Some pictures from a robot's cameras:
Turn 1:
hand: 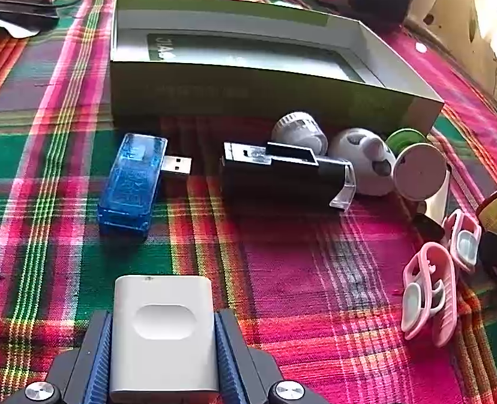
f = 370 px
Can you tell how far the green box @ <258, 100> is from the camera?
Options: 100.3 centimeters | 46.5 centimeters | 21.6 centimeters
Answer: 21.6 centimeters
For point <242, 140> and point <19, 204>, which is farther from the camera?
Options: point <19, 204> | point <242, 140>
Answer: point <242, 140>
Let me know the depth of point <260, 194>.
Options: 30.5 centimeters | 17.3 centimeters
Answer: 17.3 centimeters
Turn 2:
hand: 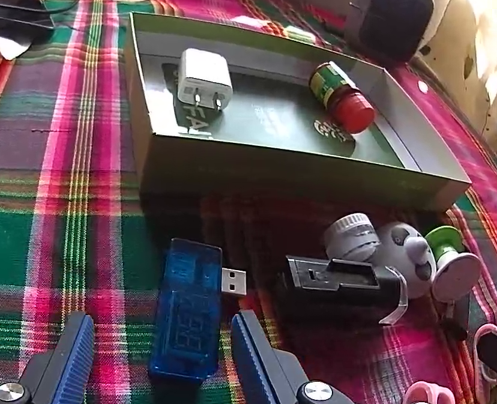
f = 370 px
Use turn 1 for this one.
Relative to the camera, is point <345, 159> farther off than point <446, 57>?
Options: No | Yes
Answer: No
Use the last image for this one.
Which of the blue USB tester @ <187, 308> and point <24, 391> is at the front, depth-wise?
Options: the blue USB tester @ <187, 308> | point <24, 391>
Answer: point <24, 391>
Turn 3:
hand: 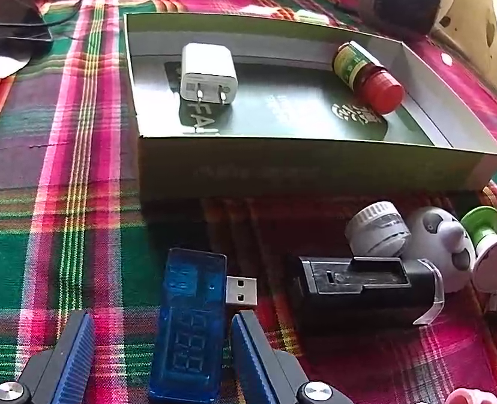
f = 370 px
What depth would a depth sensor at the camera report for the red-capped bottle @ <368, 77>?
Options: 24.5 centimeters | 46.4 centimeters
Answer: 24.5 centimeters
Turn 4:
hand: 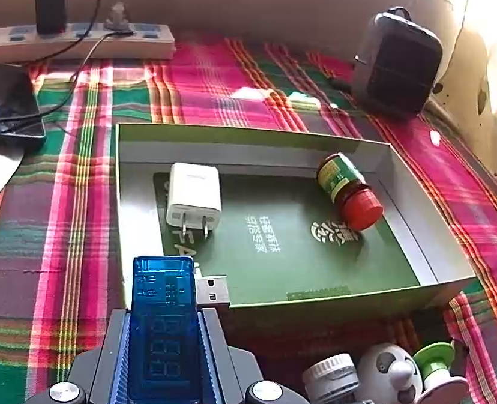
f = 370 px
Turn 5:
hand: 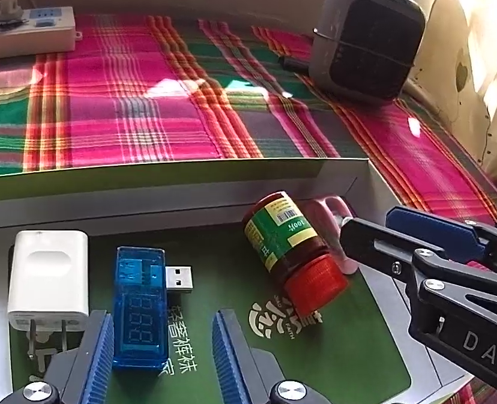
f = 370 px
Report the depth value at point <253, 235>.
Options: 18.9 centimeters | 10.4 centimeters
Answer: 18.9 centimeters
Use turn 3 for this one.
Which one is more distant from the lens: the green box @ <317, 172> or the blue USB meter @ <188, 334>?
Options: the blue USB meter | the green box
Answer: the green box
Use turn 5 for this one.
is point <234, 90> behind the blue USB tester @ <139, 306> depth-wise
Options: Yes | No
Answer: Yes
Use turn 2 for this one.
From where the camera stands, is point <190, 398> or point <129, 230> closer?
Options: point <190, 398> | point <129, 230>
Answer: point <190, 398>
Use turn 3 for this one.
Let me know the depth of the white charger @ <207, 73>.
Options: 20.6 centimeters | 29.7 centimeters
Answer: 20.6 centimeters
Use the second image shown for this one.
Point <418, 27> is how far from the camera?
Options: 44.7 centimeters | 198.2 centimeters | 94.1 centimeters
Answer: 44.7 centimeters
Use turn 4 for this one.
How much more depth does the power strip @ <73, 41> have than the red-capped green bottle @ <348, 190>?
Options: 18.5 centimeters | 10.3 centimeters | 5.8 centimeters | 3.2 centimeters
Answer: 10.3 centimeters
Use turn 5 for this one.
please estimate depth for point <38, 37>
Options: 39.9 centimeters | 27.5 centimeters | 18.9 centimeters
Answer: 27.5 centimeters
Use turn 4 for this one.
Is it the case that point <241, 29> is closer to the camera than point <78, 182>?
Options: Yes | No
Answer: No
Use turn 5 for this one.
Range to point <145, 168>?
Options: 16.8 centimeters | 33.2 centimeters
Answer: 16.8 centimeters
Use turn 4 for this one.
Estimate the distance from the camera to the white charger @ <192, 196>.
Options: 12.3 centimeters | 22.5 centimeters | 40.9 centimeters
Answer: 22.5 centimeters
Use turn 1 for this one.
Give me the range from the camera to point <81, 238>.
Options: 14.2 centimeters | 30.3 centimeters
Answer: 14.2 centimeters
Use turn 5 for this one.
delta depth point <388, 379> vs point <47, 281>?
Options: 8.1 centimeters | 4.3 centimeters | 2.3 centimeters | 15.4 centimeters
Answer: 4.3 centimeters
